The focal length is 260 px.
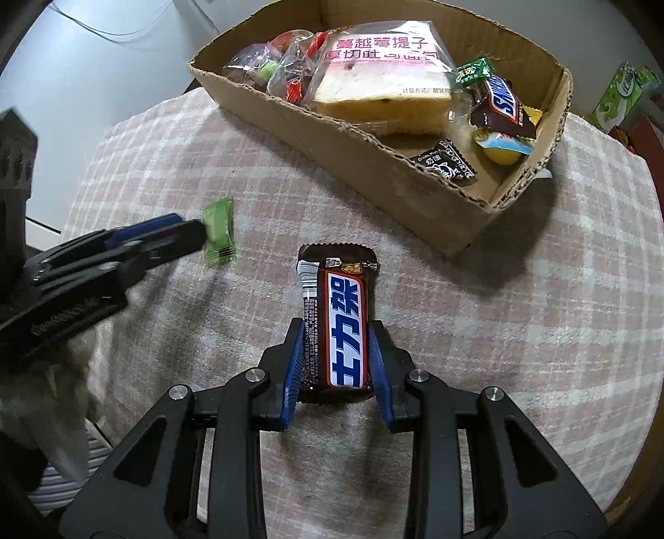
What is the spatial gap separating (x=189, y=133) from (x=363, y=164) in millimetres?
200

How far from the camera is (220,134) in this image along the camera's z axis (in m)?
0.186

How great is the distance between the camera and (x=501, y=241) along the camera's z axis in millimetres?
123

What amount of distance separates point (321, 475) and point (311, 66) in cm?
25.1

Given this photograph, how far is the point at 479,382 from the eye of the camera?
0.354ft

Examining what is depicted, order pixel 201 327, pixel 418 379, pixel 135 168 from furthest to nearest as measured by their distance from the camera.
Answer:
1. pixel 135 168
2. pixel 201 327
3. pixel 418 379

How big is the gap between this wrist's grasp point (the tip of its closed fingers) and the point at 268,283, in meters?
0.048

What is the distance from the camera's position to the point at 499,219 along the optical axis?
126mm

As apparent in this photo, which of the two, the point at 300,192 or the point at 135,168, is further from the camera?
the point at 135,168

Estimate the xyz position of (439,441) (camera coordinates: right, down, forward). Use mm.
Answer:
(26, 44, 47)

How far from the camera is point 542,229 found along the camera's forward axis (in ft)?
0.387

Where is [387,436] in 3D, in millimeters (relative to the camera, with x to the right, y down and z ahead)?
(28, 91, 109)

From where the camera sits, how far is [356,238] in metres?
0.141

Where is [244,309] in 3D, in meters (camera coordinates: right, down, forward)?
(-0.052, 0.028, 0.143)

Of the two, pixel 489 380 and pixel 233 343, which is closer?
pixel 489 380

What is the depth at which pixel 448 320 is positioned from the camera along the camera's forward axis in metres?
0.120

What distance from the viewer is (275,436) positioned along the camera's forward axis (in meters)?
0.119

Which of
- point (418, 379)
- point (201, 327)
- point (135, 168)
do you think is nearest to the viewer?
point (418, 379)

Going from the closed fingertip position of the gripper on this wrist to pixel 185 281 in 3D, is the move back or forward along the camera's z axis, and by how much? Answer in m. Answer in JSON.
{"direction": "forward", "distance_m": 0.028}

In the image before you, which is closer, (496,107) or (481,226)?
(481,226)

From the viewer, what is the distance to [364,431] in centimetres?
11.2

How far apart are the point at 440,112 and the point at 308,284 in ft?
0.376

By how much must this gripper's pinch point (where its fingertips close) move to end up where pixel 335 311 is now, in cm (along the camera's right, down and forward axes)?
(0.0, -1.6, -2.1)

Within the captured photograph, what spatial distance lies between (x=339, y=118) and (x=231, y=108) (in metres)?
0.109

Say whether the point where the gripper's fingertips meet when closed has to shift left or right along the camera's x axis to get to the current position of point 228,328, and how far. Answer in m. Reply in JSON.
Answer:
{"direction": "left", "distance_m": 0.065}

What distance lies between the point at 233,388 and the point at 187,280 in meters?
0.117

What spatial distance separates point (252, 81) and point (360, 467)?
0.270 m
